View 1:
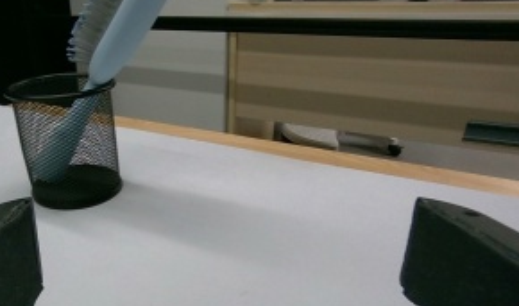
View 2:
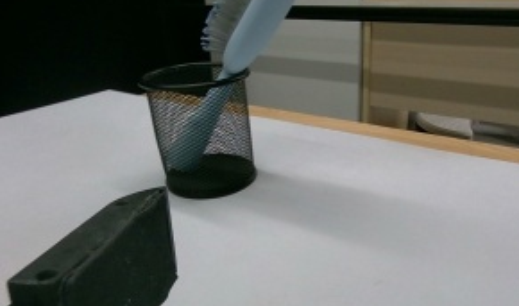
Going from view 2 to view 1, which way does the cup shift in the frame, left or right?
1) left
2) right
1
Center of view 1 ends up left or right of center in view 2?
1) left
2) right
2
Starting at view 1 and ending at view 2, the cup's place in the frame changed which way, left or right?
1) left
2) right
2
